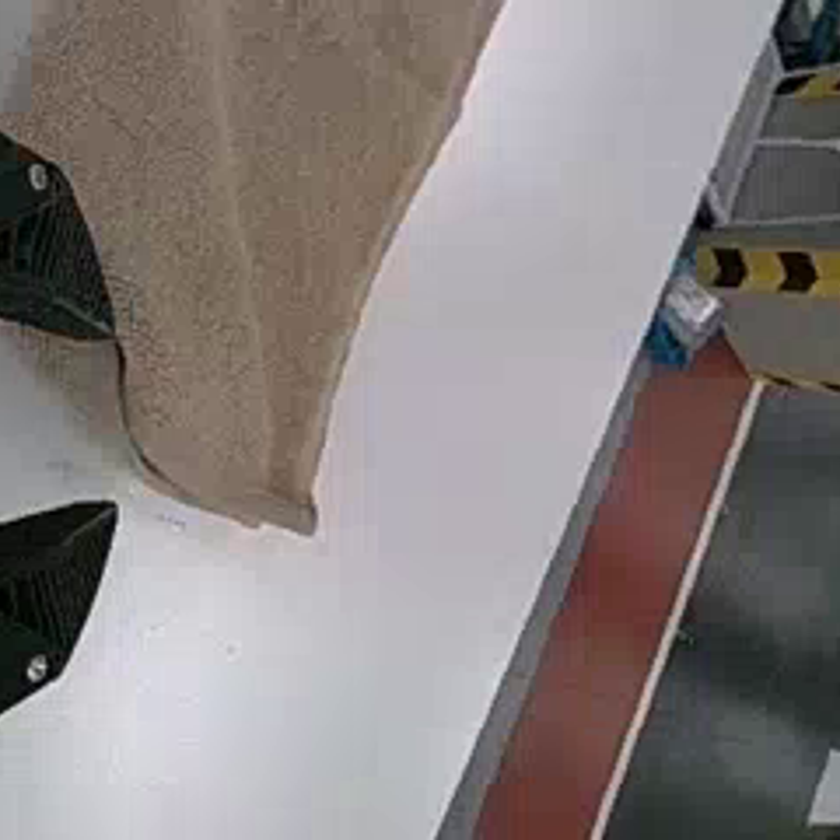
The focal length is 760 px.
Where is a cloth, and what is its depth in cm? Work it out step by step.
Pixel: (239, 120)
Opposite edges: (15, 134), (377, 264)
Span in the image = √((377 − 15)² + (264 − 134)²) = 385 px
Physical span ≈ 13.9 cm
Distance from the camera = focal length × physical span / span in the image = 760 × 13.9 / 385 = 27.4 cm
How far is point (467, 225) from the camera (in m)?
0.367
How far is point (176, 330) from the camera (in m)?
0.258
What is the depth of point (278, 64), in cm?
27.5
